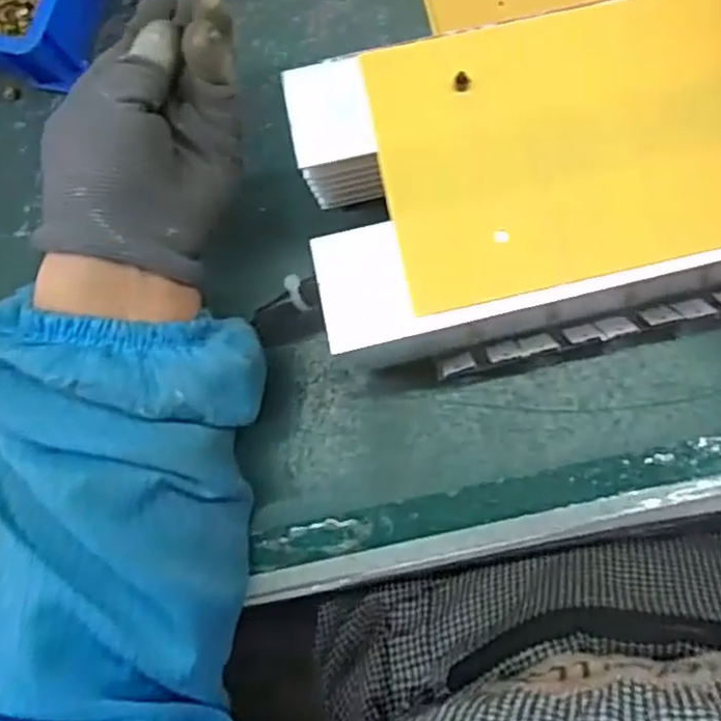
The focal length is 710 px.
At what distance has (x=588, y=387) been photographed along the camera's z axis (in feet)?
1.201

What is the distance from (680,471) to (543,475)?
6.8 cm

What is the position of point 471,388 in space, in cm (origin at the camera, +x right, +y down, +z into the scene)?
(5.9, 1.2, 37.0)

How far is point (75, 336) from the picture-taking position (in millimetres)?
297

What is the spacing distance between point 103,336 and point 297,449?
121 millimetres

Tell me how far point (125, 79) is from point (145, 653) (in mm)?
230

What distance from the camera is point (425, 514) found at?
0.367 m

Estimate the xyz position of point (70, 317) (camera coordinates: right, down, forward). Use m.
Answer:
(-0.111, -0.020, 0.300)

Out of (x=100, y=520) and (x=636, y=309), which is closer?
(x=100, y=520)

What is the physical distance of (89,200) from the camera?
28.9 centimetres

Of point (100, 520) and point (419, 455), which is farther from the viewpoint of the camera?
point (419, 455)

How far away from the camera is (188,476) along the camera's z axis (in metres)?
0.320

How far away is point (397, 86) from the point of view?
0.892 feet

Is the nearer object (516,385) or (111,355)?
(111,355)

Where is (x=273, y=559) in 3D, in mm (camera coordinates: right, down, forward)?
(-38, 90, 376)

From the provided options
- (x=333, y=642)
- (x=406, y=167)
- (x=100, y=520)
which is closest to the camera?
(x=406, y=167)

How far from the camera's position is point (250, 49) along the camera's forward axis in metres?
0.409

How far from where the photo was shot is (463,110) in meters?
0.271

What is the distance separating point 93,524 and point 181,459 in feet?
0.122

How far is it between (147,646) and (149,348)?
0.114 m

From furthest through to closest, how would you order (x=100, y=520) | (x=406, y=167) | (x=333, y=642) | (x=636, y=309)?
(x=333, y=642) > (x=636, y=309) > (x=100, y=520) > (x=406, y=167)

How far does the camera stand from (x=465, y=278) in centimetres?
26.5

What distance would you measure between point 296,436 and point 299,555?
5.5 centimetres
